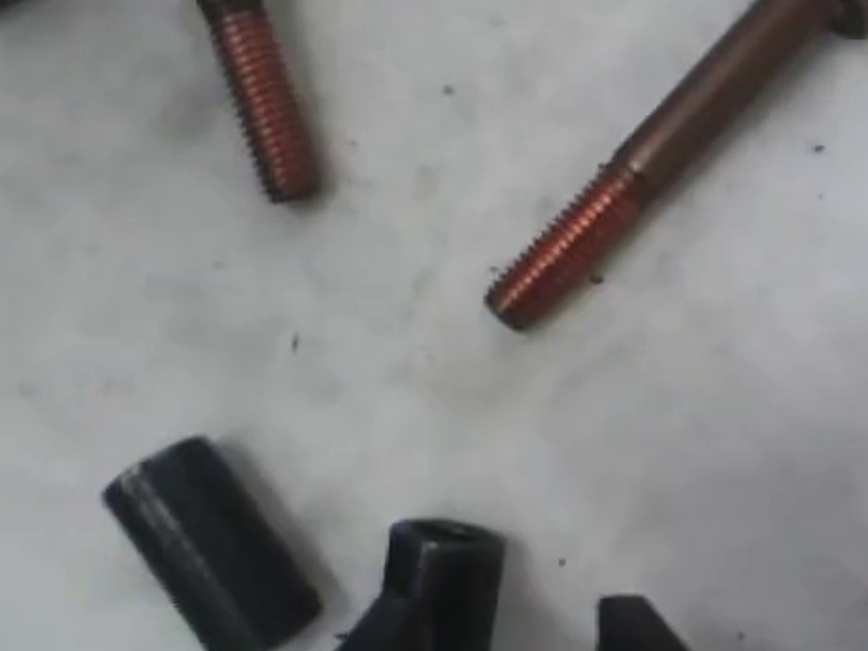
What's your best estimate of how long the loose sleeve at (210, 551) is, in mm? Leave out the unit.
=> 34
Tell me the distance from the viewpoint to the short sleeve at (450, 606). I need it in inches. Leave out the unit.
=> 5
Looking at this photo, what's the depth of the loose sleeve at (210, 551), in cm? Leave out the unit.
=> 14
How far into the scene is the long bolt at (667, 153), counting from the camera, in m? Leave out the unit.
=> 0.14
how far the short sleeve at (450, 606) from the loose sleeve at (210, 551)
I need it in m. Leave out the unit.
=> 0.04
